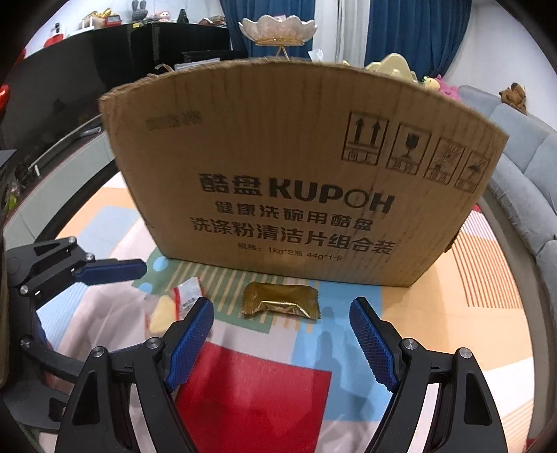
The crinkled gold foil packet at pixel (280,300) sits 148 mm from the camera.
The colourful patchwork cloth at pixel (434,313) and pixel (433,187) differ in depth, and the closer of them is pixel (433,187).
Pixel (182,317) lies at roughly 134 mm from the camera.
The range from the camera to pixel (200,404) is 102 mm.
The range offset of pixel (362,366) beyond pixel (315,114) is 49 mm.
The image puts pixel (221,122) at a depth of 81 mm.
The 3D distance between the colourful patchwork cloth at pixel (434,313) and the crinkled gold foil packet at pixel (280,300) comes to 138 mm.
